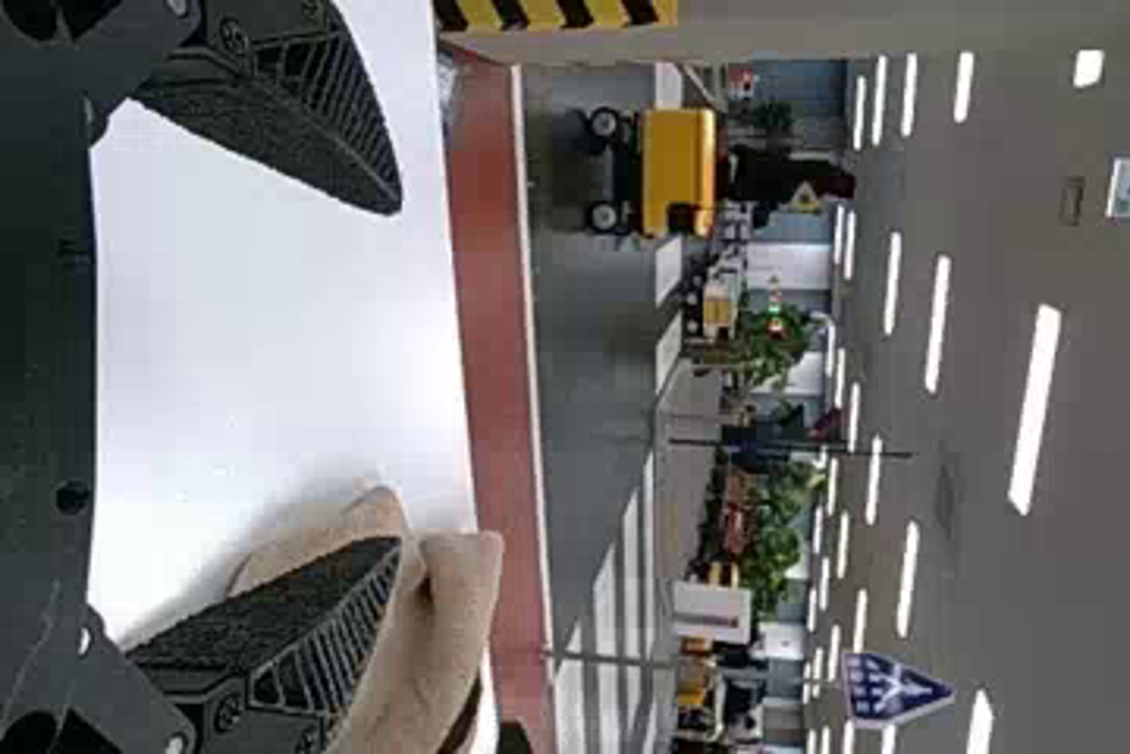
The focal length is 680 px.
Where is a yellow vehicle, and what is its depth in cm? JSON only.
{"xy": [657, 142], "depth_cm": 395.7}
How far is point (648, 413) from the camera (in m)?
6.537
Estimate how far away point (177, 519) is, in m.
0.323
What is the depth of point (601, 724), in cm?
483.2
